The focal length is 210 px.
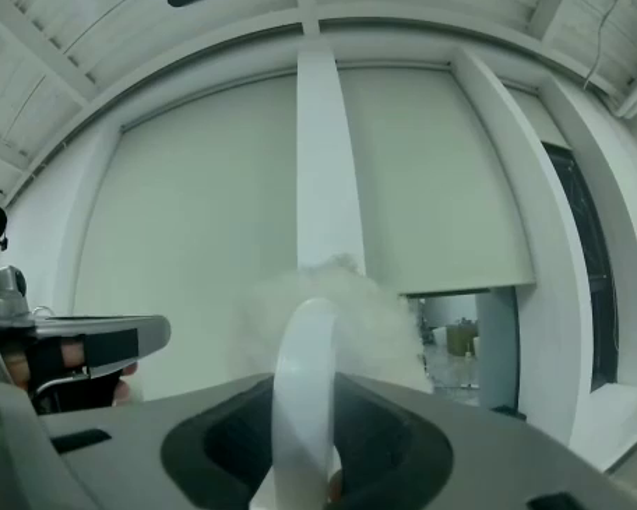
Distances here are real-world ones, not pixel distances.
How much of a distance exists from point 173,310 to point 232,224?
1.492 ft

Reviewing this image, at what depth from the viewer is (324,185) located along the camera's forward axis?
0.72m

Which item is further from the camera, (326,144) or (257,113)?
(257,113)

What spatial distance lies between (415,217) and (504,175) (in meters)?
0.57

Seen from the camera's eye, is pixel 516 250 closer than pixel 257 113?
Yes

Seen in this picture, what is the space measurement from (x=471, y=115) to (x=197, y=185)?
4.978 ft

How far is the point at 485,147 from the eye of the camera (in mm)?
851

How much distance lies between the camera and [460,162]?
2.744ft

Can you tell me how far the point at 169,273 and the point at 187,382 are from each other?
0.48 meters

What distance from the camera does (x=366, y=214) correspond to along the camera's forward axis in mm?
808

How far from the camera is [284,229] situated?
2.773 feet

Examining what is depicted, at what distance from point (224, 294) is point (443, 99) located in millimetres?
1518

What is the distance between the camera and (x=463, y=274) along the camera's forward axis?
2.283 feet

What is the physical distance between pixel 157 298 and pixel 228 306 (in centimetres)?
38.2

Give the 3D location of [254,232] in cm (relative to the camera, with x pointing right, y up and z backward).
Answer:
(-26.3, 9.4, -85.7)

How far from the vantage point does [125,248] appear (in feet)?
3.02

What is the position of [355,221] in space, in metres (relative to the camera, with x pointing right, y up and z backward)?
(0.118, 0.108, -0.670)

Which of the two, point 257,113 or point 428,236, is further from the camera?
point 257,113

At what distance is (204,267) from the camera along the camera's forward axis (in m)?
0.83

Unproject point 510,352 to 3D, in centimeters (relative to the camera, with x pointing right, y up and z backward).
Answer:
(94.0, -46.3, -75.4)

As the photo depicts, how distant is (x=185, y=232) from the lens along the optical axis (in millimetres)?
891
